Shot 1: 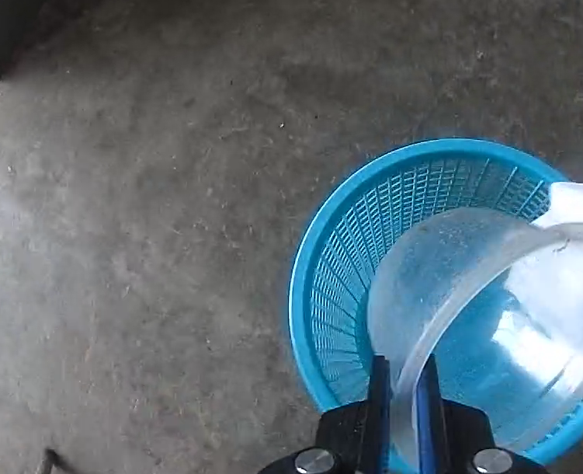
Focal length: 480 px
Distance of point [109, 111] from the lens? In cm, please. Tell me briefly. The distance from the camera to point [109, 111] is 67 centimetres.
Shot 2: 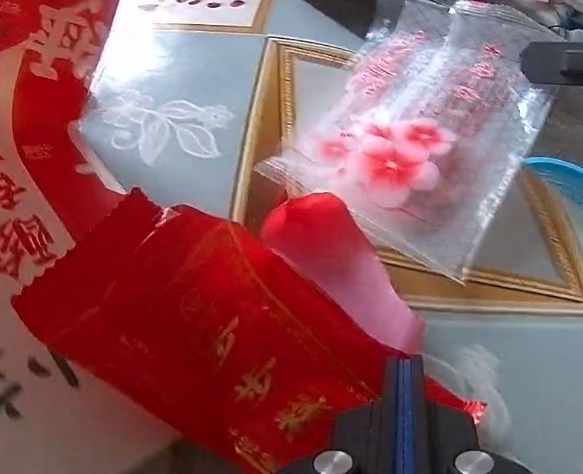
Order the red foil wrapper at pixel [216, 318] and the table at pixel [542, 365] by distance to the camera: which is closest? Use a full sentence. Between the red foil wrapper at pixel [216, 318] and the table at pixel [542, 365], the lens is nearest to the red foil wrapper.
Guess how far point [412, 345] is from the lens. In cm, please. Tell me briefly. The image puts point [412, 345] at a depth of 13 centimetres.
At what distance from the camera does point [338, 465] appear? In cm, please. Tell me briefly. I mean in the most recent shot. Point [338, 465] is at a depth of 8 centimetres.
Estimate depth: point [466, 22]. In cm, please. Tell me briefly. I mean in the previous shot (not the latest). The range from the camera to point [466, 22] is 63 centimetres.
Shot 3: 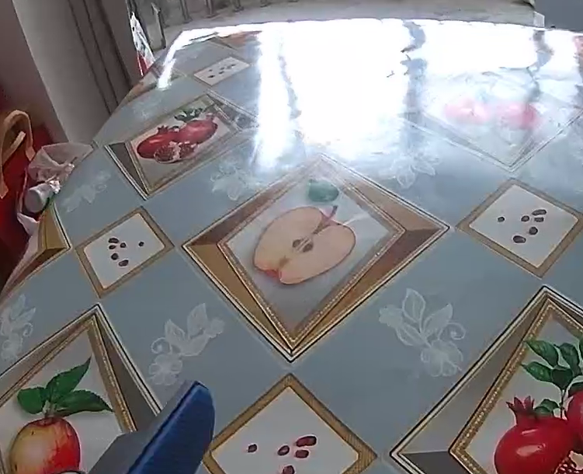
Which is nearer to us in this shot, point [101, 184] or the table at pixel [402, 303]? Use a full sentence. Of point [101, 184] and the table at pixel [402, 303], the shallower in depth is the table at pixel [402, 303].
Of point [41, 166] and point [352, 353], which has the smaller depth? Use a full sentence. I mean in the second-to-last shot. Of point [41, 166] and point [352, 353], the lower depth value goes to point [352, 353].
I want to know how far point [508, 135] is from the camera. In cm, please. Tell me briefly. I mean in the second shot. The depth of point [508, 135] is 17 centimetres.
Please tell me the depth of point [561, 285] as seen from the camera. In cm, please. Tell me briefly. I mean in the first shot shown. The camera sees point [561, 285] at a depth of 14 centimetres.
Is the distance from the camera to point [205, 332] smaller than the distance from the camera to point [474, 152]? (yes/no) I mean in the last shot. Yes.
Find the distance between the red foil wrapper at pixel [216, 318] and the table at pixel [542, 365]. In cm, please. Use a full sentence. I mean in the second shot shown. distance from the red foil wrapper at pixel [216, 318] to the table at pixel [542, 365] is roughly 10 centimetres
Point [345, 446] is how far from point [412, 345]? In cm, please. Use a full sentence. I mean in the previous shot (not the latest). Taking depth into account, point [412, 345] and point [345, 446] are 5 centimetres apart.
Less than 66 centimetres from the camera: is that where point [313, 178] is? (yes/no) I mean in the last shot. Yes.
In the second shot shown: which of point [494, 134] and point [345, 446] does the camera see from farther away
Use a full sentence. Between point [494, 134] and point [345, 446], the greater distance from the camera belongs to point [494, 134].
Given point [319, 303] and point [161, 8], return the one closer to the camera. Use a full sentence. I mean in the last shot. Of point [319, 303] and point [161, 8], the one in front from the camera's view is point [319, 303].
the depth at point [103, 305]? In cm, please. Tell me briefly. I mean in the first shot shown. The camera is separated from point [103, 305] by 58 centimetres.
